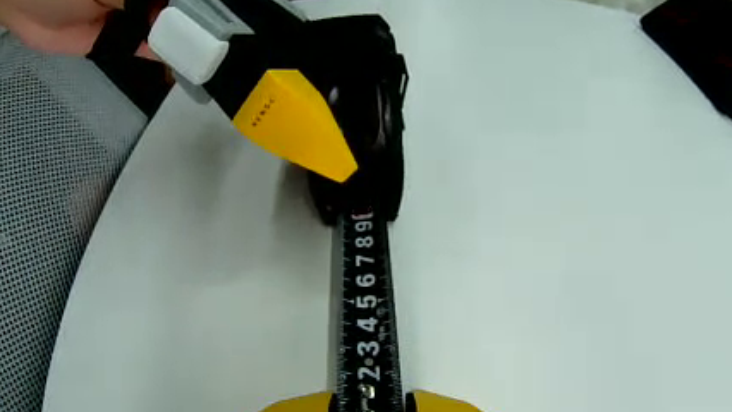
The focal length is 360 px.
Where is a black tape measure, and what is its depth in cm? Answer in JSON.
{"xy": [370, 371], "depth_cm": 11.8}
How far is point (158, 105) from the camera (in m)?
0.299
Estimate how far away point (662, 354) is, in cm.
12.6
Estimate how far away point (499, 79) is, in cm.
27.0
